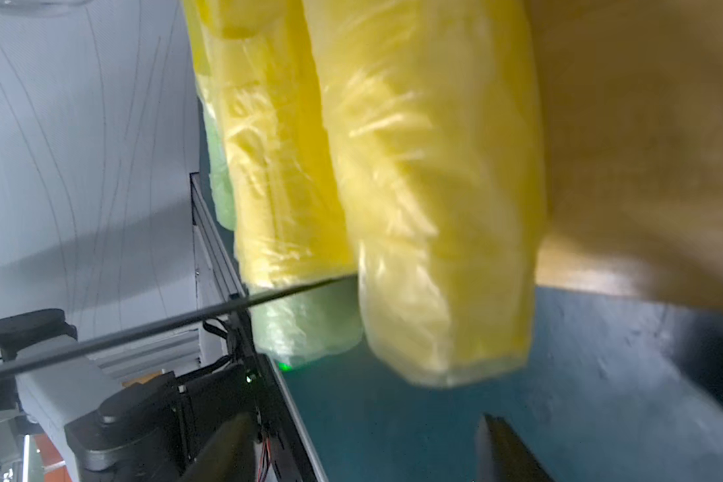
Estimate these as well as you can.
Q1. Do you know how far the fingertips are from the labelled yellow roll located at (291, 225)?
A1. 6.8 cm

